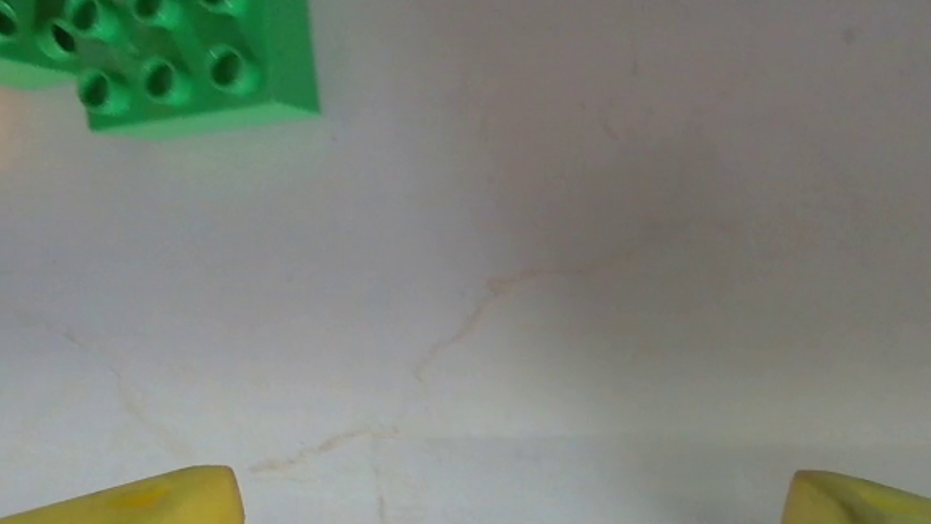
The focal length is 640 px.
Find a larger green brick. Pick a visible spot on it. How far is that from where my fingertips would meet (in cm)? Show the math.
Where the fingertips would meet: pixel (513, 500), depth ≈ 9.4 cm
Larger green brick: pixel (199, 48), depth ≈ 13.2 cm
Ahead = object depth − fingertip depth = 13.2 − 9.4 = 3.8 cm
Right of the fingertips ≈ -6.5 cm
Down from the fingertips ≈ -8.0 cm
Straight-line distance = √(ahead² + right² + down²) = √(3.8² + (-6.5)² + (-8.0)²) = 11.0 cm
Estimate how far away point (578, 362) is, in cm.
14.3
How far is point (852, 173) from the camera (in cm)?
12.7
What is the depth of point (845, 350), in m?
0.131
